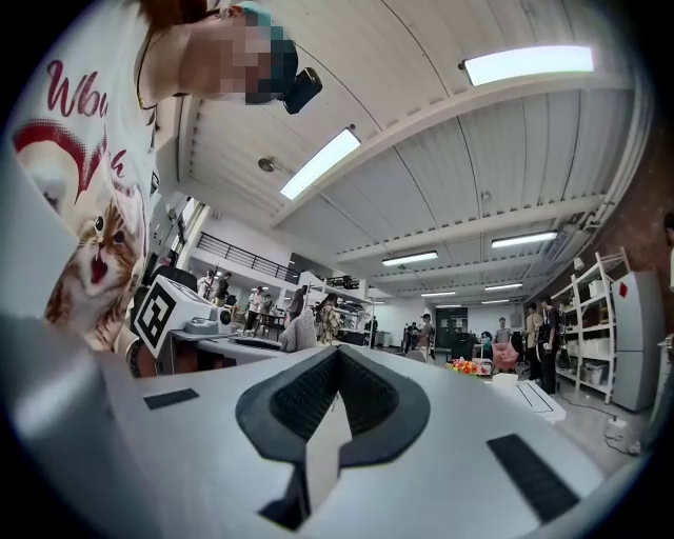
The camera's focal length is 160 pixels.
[INFO] the spot at pixel x=427, y=202 depth from viewpoint: 2.18 meters
[INFO] camera-to-spot at pixel x=330, y=151 distance: 1.32 meters
[INFO] 3D dist the spot at pixel x=337, y=155 to the spot at pixel x=217, y=171: 2.20 meters
[INFO] closer to viewer the spot at pixel x=263, y=224 vs the spot at pixel x=448, y=299: The spot at pixel x=263, y=224
